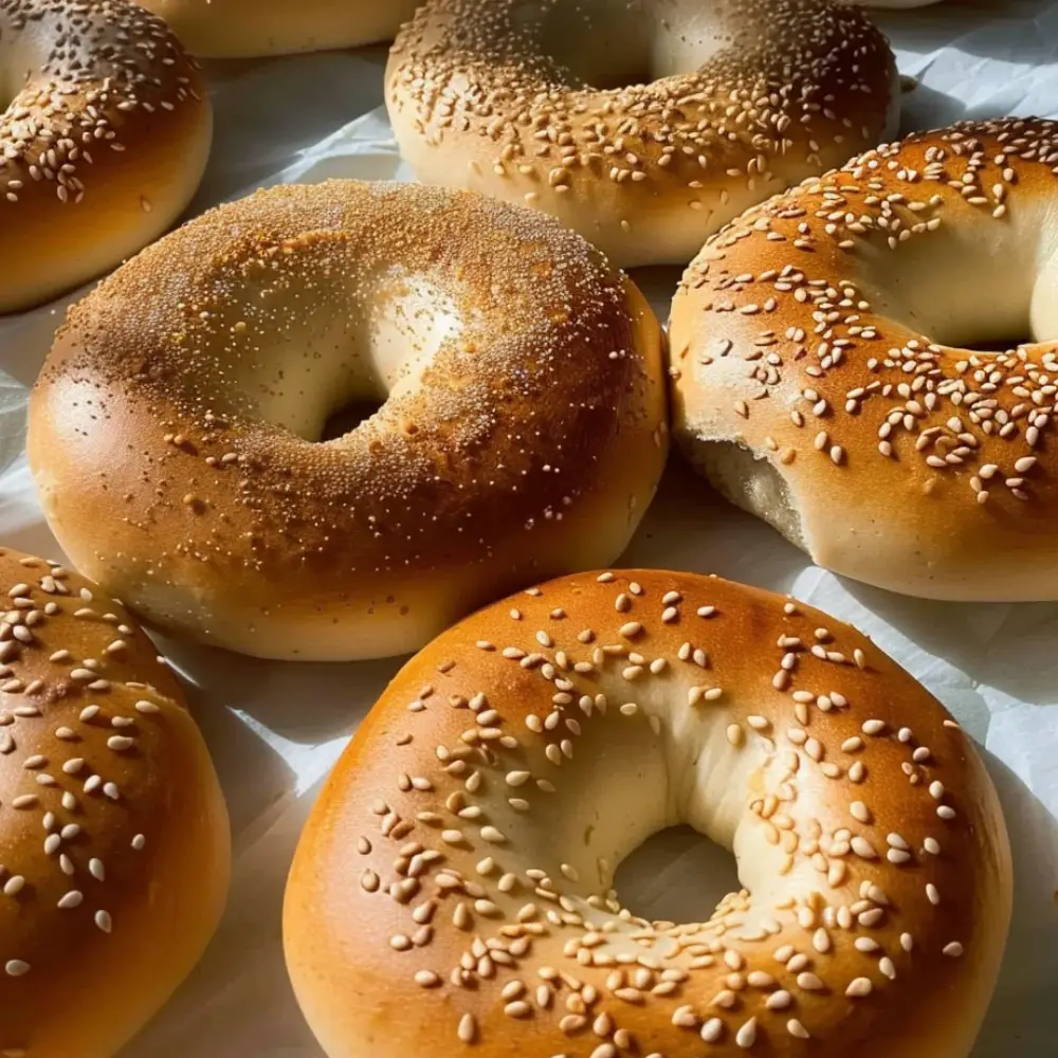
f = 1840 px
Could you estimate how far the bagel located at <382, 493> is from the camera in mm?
Around 287 mm

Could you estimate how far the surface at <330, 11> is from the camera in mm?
Around 393 mm

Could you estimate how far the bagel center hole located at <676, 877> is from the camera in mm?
Around 275 mm

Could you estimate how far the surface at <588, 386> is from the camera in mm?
Around 300 mm

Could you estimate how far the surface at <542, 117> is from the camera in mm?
Around 349 mm

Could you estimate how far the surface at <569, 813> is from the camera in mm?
Around 268 mm

